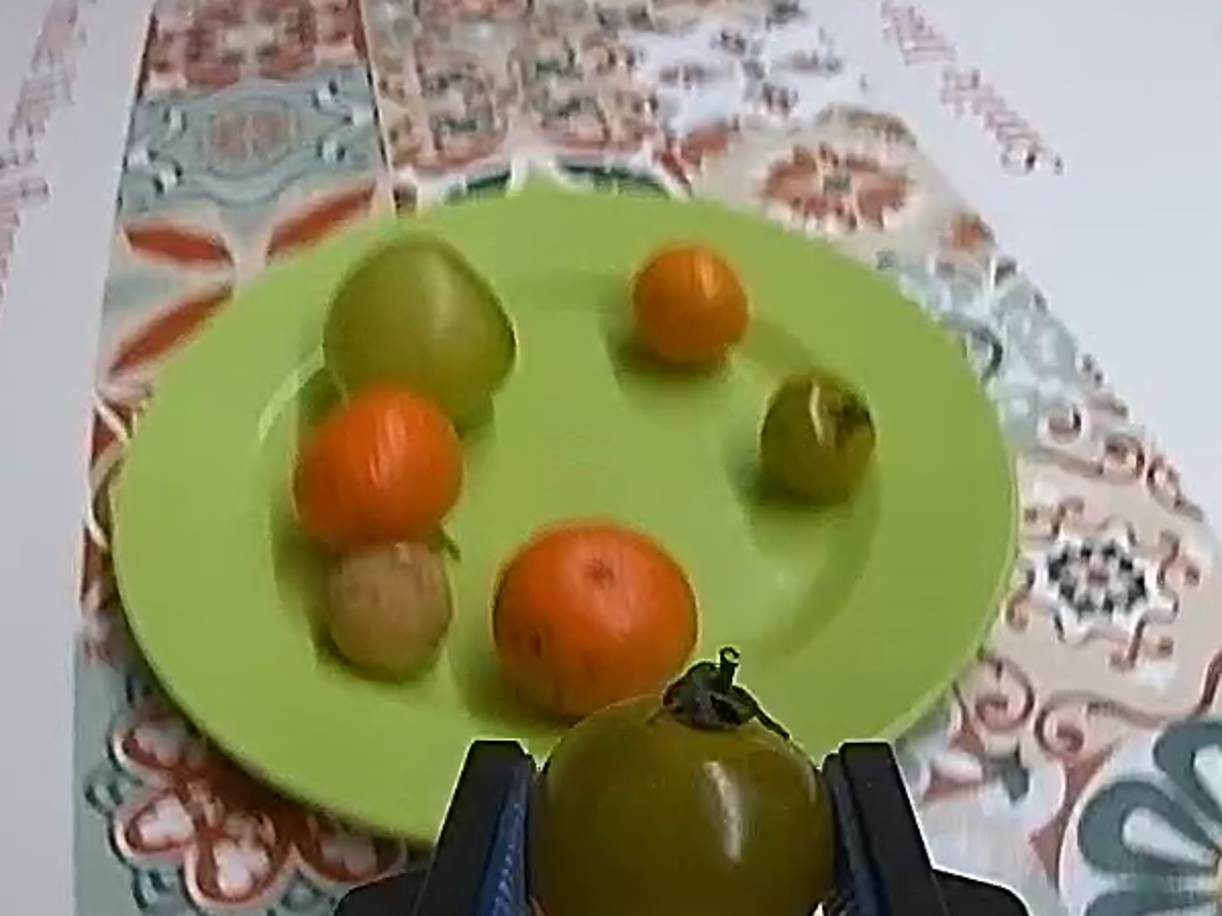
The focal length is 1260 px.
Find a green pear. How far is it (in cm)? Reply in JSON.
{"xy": [419, 331], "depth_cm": 29.4}
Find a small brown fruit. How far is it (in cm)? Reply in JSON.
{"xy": [388, 600], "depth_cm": 25.5}
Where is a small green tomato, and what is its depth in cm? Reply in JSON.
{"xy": [817, 437], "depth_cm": 29.5}
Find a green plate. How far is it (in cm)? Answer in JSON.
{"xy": [908, 576], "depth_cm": 28.0}
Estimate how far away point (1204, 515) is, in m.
0.319
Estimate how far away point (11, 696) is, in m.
0.263
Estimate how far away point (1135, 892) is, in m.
0.240
